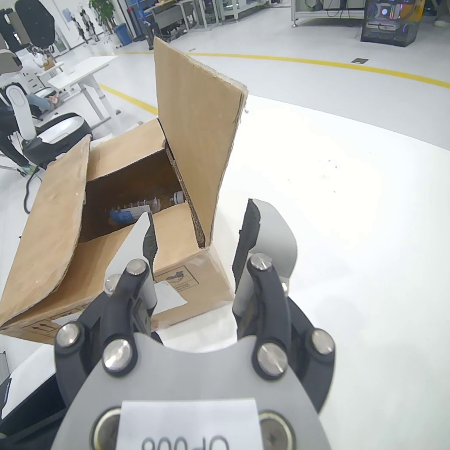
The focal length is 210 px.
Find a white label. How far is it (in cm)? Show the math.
Position in the image: (209, 424)
Opposite edges: (119, 424), (258, 424)
Size in the image = 258 - 119 = 139 px
Physical size ≈ 3.2 cm
Distance = focal length · physical size / size in the image = 210 · 3.2 / 139 = 4.8 cm
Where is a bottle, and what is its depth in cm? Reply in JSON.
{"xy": [128, 214], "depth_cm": 39.8}
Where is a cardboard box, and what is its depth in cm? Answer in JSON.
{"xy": [43, 291], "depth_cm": 19.6}
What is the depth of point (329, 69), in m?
1.86
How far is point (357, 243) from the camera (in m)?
0.30
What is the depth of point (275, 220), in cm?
9.7
